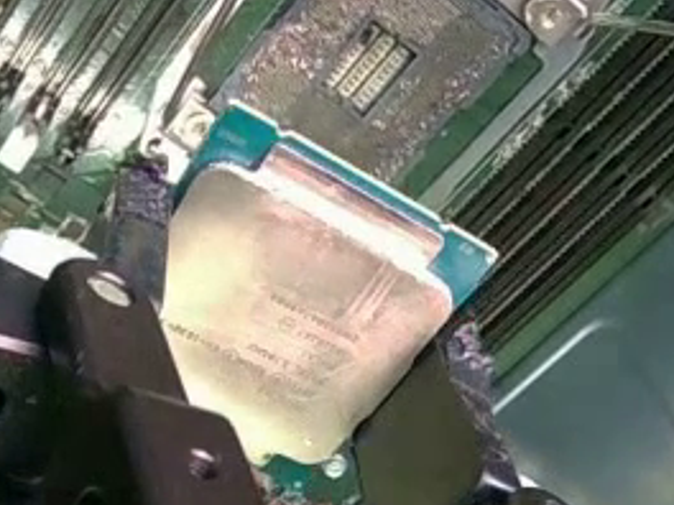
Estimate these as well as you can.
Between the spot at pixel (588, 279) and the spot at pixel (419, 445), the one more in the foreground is the spot at pixel (419, 445).
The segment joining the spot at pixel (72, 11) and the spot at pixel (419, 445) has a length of 14.3 centimeters.
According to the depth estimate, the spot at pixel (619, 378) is 26.2 centimeters from the camera.
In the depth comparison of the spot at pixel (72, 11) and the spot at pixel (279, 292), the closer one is the spot at pixel (279, 292).
